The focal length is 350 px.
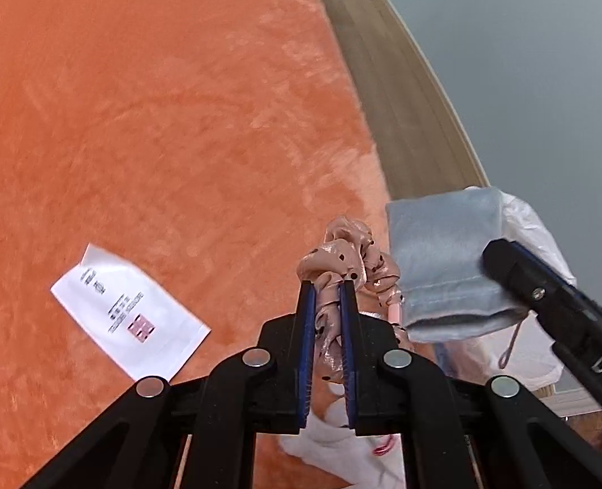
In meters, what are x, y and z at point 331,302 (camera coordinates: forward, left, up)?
(0.114, -0.010, -0.019)

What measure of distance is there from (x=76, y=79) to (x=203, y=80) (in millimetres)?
151

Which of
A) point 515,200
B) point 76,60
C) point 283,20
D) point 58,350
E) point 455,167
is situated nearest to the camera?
point 58,350

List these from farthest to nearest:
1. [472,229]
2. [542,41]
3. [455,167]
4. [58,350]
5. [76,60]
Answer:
1. [455,167]
2. [542,41]
3. [76,60]
4. [58,350]
5. [472,229]

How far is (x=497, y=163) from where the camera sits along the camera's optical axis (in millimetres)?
1071

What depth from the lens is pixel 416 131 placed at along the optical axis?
120.0 centimetres

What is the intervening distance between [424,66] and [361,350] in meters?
1.57

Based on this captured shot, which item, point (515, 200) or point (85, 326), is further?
point (515, 200)

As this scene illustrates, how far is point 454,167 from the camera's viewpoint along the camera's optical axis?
119.1 centimetres

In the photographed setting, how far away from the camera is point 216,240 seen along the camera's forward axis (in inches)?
11.16

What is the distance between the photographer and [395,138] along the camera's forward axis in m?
1.14

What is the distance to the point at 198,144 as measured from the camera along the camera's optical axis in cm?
31.2

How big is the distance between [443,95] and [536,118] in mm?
467

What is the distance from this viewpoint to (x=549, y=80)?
0.80 meters

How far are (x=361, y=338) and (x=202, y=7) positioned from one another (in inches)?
19.39

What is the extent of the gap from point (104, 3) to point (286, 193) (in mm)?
390

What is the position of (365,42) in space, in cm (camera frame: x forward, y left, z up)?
(135.1, -27.9, 89.9)

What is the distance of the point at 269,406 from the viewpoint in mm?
71

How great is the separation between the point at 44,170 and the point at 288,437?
30.0cm

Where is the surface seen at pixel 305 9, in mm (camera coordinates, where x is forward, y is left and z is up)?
(469, -2, 375)

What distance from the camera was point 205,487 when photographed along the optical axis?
0.05m

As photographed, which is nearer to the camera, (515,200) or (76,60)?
(76,60)

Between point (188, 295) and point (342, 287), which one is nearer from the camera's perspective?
point (342, 287)
